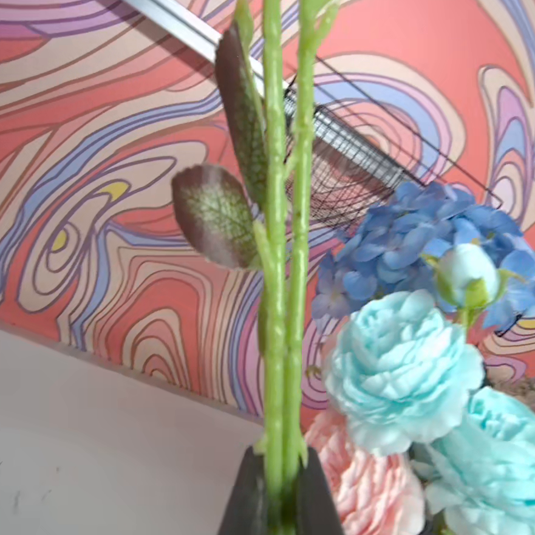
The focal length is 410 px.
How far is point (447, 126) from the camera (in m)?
0.61
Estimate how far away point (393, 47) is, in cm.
55.7
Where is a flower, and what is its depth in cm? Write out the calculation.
Location: (404, 375)
Edge pixels: (342, 412), (463, 330)
Size in the image = √((463 − 342)² + (412 − 330)²) = 146 px
Real size ≈ 6.7 cm
Distance from the camera = focal length × real size / size in the image = 410 × 6.7 / 146 = 18.8 cm
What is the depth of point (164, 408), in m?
0.61
